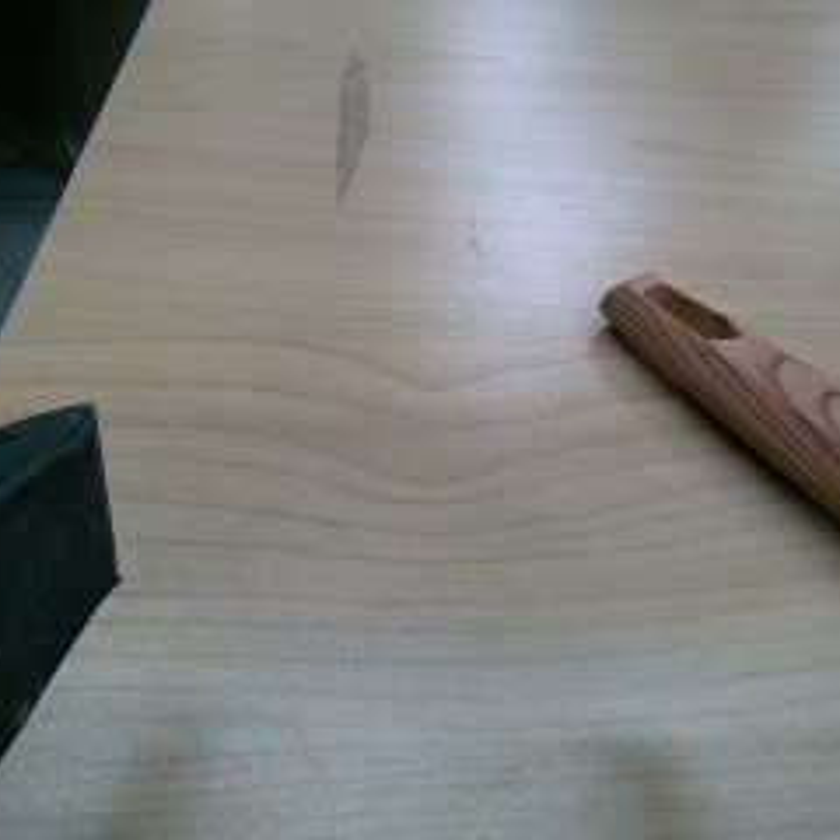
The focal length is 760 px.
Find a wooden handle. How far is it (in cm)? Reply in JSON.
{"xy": [817, 428], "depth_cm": 14.3}
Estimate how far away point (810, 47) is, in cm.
29.8
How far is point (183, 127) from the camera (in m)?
0.223
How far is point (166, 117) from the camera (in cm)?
22.6
